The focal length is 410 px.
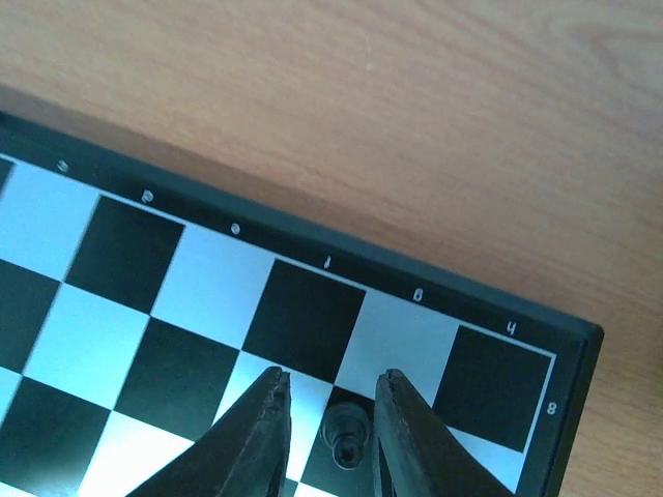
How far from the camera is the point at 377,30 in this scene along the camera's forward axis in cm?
15.9

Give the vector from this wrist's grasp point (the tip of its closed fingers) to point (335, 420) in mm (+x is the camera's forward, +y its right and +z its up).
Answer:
(28, 0, -21)

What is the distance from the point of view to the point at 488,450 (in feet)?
0.414

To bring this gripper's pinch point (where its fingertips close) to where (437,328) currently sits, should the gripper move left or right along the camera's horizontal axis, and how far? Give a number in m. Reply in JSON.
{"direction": "right", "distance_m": 0.033}

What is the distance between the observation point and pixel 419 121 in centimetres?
15.5

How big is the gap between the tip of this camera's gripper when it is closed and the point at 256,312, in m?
0.045

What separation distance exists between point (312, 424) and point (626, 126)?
0.524 ft

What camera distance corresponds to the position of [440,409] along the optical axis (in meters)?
0.127

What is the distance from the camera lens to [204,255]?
5.22 inches

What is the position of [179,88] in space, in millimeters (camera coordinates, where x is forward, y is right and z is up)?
(156, -59, 61)

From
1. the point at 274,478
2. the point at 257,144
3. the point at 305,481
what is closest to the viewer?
the point at 274,478

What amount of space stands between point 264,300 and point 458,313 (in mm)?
63

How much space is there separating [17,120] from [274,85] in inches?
3.55

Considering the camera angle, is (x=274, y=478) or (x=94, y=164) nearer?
(x=274, y=478)

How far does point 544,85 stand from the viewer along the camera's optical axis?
6.16 inches

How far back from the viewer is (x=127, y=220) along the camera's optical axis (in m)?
0.134

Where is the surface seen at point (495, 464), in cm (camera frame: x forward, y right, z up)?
(12.6, 5.2, -6.8)

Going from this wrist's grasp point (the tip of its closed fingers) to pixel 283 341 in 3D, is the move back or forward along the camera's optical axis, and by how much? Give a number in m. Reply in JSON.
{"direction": "forward", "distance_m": 0.034}

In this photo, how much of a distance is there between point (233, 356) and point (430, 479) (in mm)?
89

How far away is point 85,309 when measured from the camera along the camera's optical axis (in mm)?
131

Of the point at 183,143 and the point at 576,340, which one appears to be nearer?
the point at 576,340

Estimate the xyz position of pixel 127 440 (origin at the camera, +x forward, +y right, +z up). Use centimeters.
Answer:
(12.6, -6.4, -6.1)

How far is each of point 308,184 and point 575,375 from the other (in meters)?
0.111

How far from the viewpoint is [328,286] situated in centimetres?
13.1

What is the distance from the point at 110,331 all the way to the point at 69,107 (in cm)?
9.1

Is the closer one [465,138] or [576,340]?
[576,340]

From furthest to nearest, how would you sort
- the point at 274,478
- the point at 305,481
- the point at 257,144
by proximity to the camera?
the point at 257,144 > the point at 305,481 > the point at 274,478
